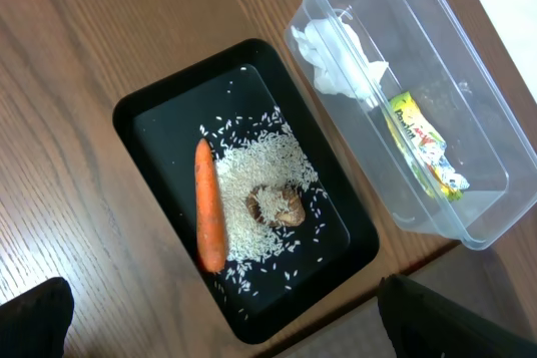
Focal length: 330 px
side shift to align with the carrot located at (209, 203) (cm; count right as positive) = -1.7
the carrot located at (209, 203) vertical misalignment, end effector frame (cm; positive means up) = -9.6
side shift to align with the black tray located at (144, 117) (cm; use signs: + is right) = -8.8
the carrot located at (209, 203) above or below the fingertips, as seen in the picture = above
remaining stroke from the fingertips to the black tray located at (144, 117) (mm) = 268
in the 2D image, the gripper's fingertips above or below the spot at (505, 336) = above
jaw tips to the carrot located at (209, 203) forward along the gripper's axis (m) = 0.216
